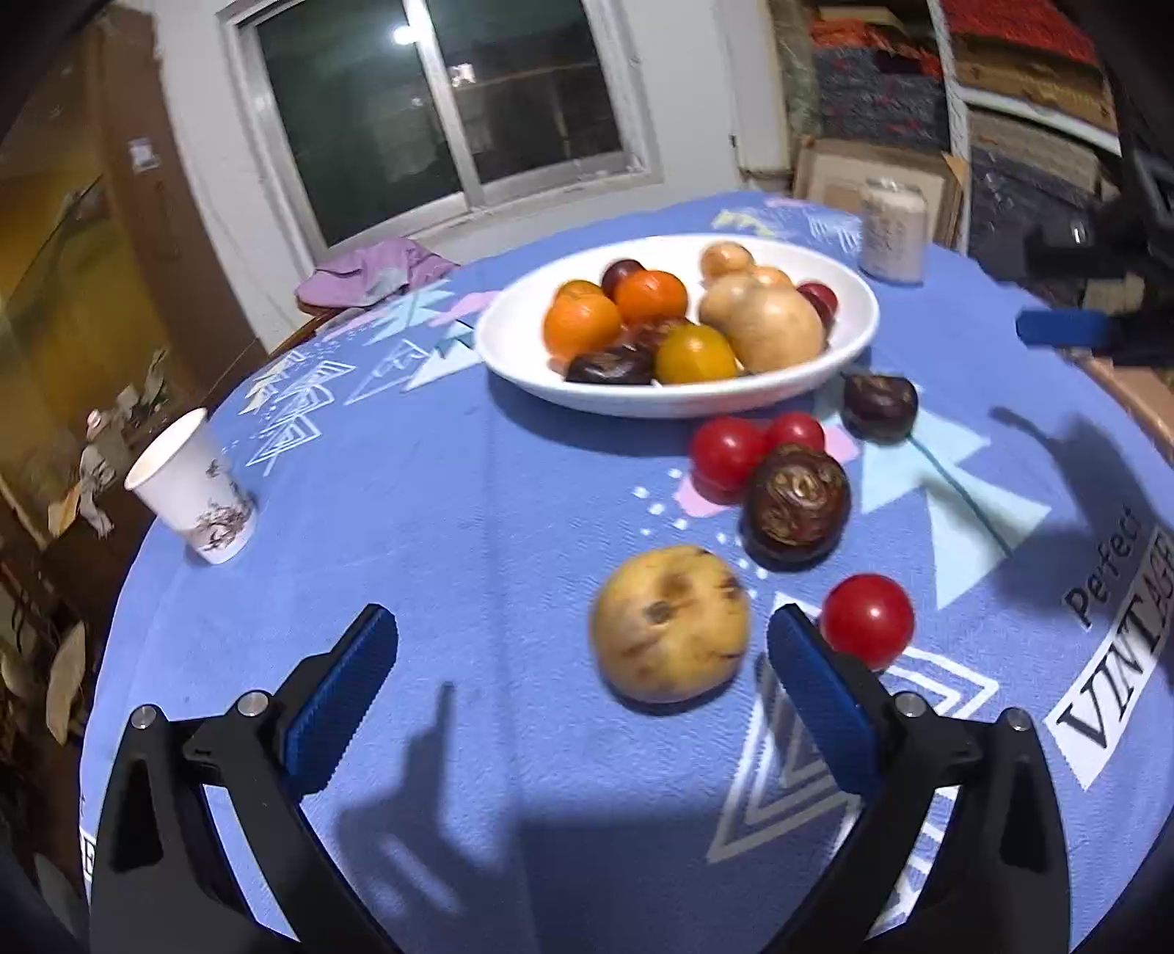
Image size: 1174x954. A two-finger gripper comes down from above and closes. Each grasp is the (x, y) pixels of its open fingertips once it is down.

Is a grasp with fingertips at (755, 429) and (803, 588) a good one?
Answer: No

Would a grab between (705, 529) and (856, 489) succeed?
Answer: Yes

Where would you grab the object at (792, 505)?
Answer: [[660, 489], [868, 504]]

